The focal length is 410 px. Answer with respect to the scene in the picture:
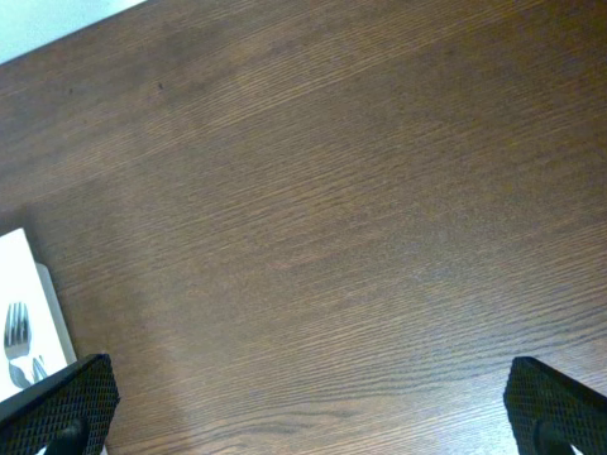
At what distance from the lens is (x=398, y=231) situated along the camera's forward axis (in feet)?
1.132

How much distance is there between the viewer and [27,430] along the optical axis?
0.067m

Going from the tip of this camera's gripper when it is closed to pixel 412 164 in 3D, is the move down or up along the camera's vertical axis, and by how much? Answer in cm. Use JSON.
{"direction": "up", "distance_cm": 8.8}

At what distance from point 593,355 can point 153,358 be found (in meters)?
0.366

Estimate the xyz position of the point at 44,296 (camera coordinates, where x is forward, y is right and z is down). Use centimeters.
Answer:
(32.9, -20.8, 5.5)

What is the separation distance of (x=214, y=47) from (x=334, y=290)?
0.248m

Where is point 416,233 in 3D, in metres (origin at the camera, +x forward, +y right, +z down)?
(0.343, 0.095, 0.005)

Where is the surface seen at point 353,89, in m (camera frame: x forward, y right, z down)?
(0.359, 0.044, -0.121)

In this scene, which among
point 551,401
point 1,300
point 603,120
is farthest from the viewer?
point 1,300

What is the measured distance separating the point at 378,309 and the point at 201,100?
245 millimetres

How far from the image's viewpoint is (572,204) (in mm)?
328

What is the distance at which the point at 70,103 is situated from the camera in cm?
39.6

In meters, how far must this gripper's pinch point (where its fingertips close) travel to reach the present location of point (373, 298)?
0.258

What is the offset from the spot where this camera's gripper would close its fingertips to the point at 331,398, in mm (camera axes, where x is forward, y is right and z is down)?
(249, 24, 109)

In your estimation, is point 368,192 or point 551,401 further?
point 368,192

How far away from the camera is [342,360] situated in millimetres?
345

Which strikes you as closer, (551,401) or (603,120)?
(551,401)

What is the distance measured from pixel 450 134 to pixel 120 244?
1.016 feet

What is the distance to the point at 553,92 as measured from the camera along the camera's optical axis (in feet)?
1.101

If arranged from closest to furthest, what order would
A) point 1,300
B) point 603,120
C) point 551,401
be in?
point 551,401
point 603,120
point 1,300

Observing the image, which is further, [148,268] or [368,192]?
[148,268]

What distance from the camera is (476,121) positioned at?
0.342 metres

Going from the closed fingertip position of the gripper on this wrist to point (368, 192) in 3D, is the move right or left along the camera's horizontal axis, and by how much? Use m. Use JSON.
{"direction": "right", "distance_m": 0.055}

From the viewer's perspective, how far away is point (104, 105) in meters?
0.391

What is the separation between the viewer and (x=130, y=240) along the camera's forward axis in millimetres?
378

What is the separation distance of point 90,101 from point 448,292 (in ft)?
1.221

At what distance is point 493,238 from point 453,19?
0.191 m
